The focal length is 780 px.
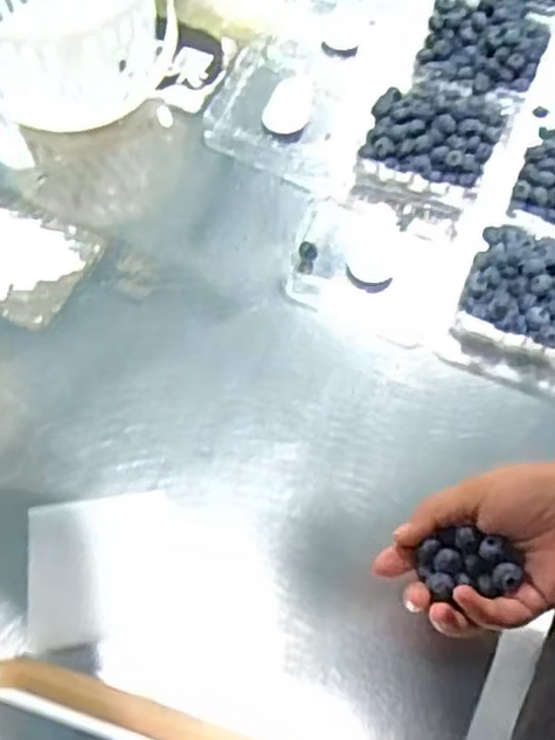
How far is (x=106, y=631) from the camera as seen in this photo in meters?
0.510

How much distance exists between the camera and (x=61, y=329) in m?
0.601

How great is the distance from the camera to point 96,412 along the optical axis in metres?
0.571

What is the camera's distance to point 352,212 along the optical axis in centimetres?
66.4

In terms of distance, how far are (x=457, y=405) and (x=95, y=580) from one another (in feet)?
0.935

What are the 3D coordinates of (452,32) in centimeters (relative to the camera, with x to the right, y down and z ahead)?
(15.8, -30.4, 69.6)

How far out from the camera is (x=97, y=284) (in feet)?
2.039

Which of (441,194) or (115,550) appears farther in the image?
(441,194)

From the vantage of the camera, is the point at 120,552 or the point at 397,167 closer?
the point at 120,552

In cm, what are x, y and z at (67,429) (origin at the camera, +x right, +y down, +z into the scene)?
(-15.3, 4.3, 56.5)

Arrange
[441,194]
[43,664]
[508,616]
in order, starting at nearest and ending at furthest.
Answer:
[508,616]
[43,664]
[441,194]

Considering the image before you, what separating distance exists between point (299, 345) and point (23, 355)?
8.35 inches

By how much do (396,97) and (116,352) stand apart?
1.084 ft

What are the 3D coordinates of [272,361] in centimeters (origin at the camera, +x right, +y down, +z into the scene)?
(-0.4, -0.6, 59.3)

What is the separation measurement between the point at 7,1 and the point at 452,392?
564 mm

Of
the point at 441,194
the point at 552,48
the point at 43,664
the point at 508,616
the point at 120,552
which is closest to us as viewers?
the point at 508,616

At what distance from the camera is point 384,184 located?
0.647 metres

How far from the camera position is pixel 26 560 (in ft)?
1.710

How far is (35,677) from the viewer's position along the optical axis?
453 millimetres

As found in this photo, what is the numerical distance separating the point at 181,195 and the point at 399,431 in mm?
281

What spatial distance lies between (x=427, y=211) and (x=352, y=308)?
0.354ft

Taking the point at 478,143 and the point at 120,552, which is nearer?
the point at 120,552

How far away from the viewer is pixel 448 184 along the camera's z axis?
62.7 centimetres
